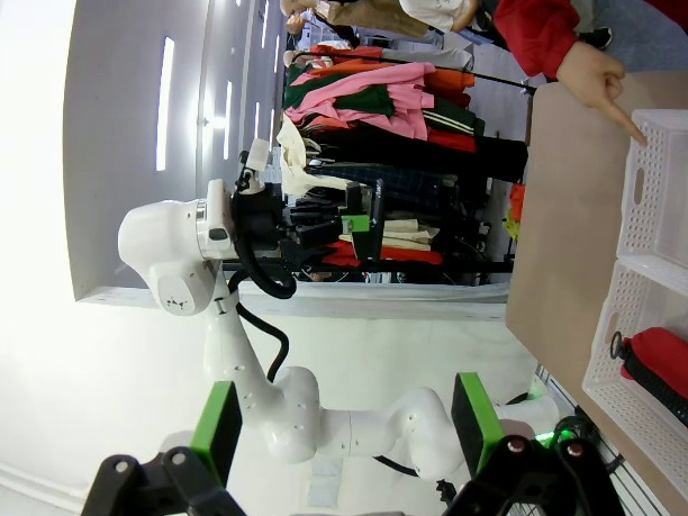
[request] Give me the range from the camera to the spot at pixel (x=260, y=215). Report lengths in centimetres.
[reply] 52 centimetres.
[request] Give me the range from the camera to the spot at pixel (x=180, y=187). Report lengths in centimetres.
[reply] 313 centimetres.
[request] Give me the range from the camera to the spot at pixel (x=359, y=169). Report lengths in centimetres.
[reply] 182 centimetres.
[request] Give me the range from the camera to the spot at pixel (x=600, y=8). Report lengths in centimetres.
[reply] 139 centimetres.
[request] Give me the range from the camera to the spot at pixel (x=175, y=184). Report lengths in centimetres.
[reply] 303 centimetres.
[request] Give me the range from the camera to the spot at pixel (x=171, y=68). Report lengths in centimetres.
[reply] 265 centimetres.
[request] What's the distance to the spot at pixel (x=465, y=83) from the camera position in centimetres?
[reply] 166 centimetres.
